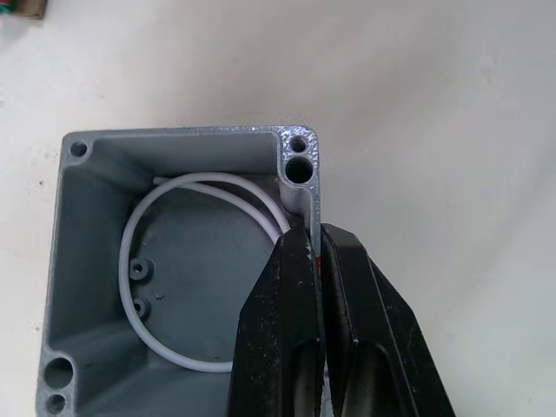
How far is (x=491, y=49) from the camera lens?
0.129m

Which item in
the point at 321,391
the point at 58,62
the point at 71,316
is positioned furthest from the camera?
the point at 58,62

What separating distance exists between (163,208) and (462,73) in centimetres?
12.1

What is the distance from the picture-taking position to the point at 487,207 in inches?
4.81

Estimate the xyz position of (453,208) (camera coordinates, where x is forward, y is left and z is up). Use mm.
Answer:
(123, -63, 0)

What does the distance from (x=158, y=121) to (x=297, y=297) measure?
100 mm

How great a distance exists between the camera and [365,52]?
5.14 inches

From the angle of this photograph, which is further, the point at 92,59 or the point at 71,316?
the point at 92,59

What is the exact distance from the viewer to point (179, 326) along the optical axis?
4.46 inches

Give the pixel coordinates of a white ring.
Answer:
[152, 261]

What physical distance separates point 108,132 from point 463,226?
0.387 feet

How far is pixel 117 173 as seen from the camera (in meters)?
0.100

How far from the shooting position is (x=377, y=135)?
12.7cm

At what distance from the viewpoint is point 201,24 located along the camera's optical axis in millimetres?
137

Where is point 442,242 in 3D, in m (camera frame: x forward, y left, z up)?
(0.121, -0.058, -0.013)

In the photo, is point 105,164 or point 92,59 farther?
point 92,59

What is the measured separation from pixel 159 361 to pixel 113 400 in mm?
21

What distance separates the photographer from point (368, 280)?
2.71 inches
